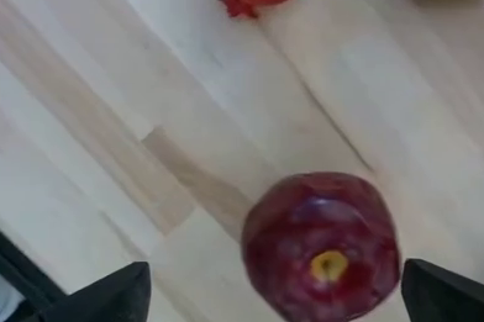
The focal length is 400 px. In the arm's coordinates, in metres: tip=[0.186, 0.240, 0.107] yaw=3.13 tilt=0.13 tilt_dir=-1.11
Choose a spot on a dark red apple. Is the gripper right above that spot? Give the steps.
Dark red apple: at (321, 251)
Spot straight below the gripper: (283, 233)
Error right in the image ≈ 0.014 m
Error up in the image ≈ -0.006 m
Image right, in the arm's axes = (cos(yaw), sin(yaw)) = (cos(3.13), sin(3.13)) = (-1.000, 0.012)
Image up, in the arm's axes = (-sin(yaw), cos(yaw)) = (-0.012, -1.000)
Move = error right * image right + error up * image up = 0.014 * (-1.000, 0.012) + (-0.006) * (-0.012, -1.000) = (-0.014, 0.006) m
New position = tip + move = (0.186, 0.240) + (-0.014, 0.006) = (0.172, 0.246) m
Distance to move = sqrt((-0.014)^2 + 0.006^2) = 0.015 m
Lined up (within 0.02 m)? 0.015 < 0.02, so yes
